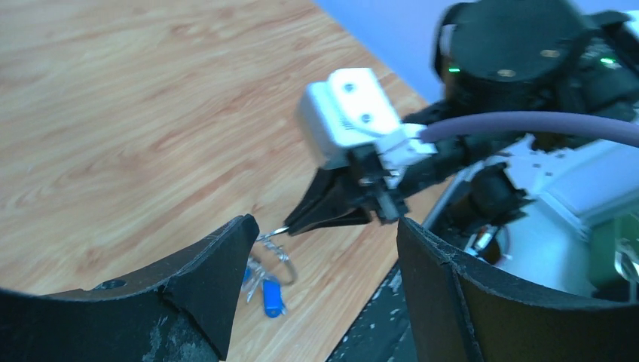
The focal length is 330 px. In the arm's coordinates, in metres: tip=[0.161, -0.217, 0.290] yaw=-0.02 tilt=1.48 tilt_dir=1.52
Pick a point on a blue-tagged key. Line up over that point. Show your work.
Blue-tagged key: pixel (271, 288)
Spot straight below the gripper: (238, 328)
Error right in the image ≈ 0.033 m
Error up in the image ≈ 0.048 m
Image right, in the arm's axes = (cos(yaw), sin(yaw)) = (cos(-0.02), sin(-0.02)) = (1.000, -0.020)
Image up, in the arm's axes = (-sin(yaw), cos(yaw)) = (0.020, 1.000)
Move = error right × image right + error up × image up = 0.033 × (1.000, -0.020) + 0.048 × (0.020, 1.000) = (0.034, 0.047) m
Goal = tip + move = (0.161, -0.217) + (0.034, 0.047) = (0.195, -0.170) m
Distance to move = √(0.034² + 0.047²) = 0.058 m
Lined up before moving (within 0.02 m)? 0.058 ≥ 0.02, so no
